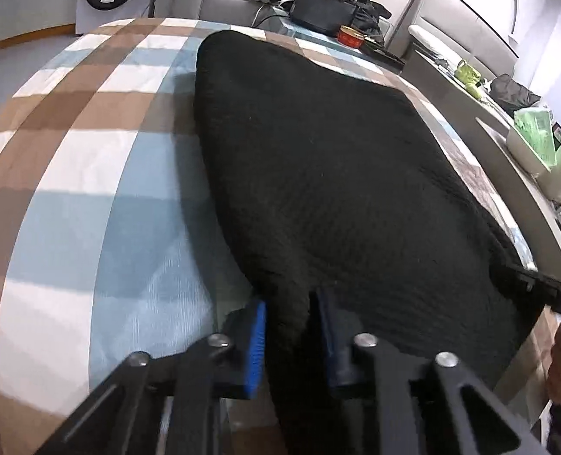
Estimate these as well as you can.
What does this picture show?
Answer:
A gripper's dark fingers are at a piece of black fabric laid out on a checked cloth, with assorted items around the edges.
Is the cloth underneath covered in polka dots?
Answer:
No, it has a checked pattern.
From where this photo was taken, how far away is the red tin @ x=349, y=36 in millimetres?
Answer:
1047 millimetres
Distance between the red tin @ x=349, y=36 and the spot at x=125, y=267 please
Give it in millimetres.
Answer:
1392 millimetres
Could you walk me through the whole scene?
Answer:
A piece of black fabric lies spread over a surface covered in a blue, brown and white checked cloth, with dark gripper fingers reaching in at the bottom. Something dark also seems to be holding the fabric at the right edge. Assorted items, including a small round reddish object and something green in a pale container, sit at the back and along the right side.
